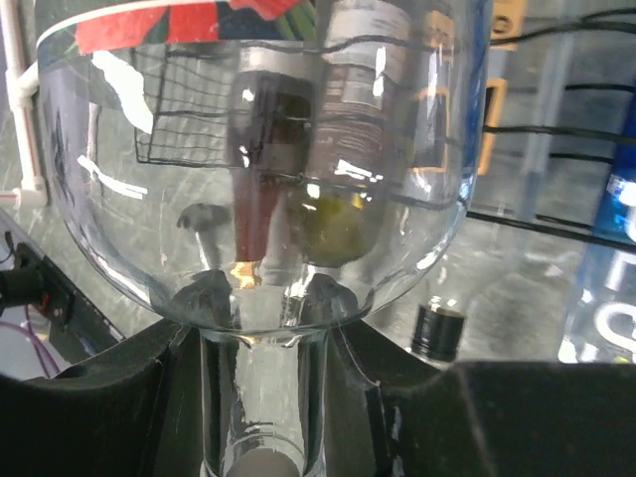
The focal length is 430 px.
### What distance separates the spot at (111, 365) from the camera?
Looks like 73 mm.

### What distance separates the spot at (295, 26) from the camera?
Looks like 62 mm.

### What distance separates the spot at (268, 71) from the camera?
Looks like 63 mm.

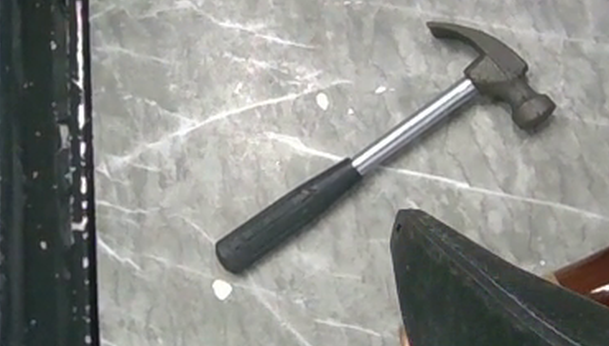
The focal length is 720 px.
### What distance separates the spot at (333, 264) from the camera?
Looks like 347 mm.

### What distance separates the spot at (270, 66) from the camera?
Looks like 370 mm.

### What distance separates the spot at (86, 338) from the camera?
Looks like 377 mm.

